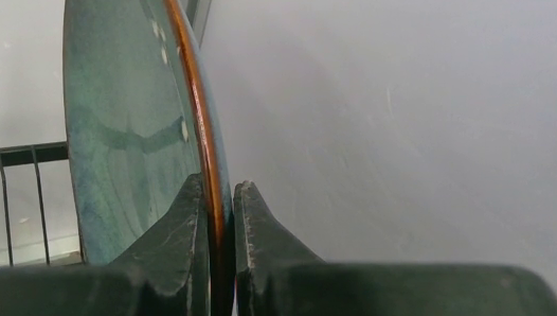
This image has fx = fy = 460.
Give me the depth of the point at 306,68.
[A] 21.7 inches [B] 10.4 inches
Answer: [B]
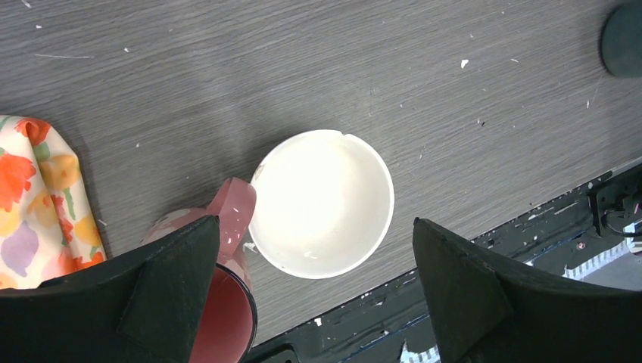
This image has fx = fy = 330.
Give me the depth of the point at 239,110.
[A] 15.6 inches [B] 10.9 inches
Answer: [B]
